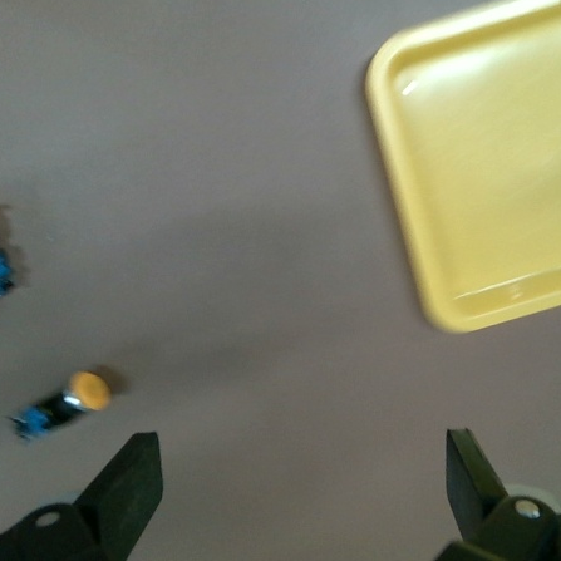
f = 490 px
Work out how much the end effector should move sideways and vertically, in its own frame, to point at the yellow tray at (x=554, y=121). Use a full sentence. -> To center the yellow tray at (x=554, y=121) on the tool axis, the gripper moves 8.2 in to the right and 6.0 in up.
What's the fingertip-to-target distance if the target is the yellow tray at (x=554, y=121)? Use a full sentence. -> The gap from the gripper tips to the yellow tray at (x=554, y=121) is around 15.2 in.
